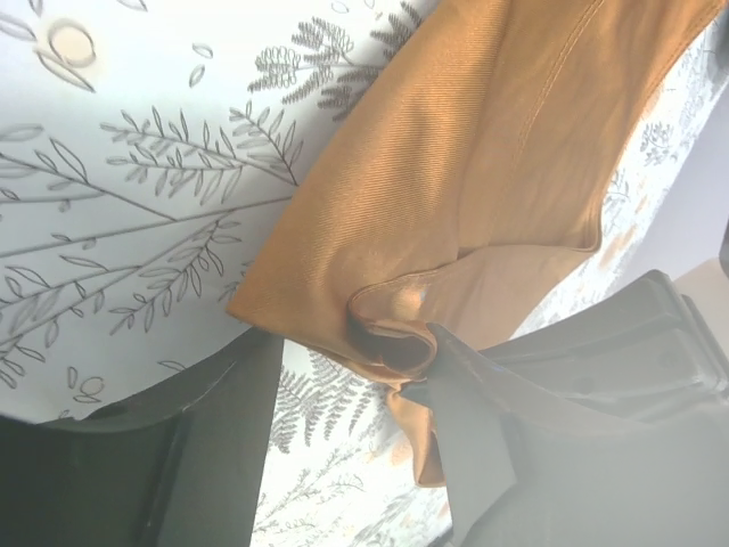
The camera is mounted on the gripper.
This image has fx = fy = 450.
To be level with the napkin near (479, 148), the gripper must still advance 78 mm.
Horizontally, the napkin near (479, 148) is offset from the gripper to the right.
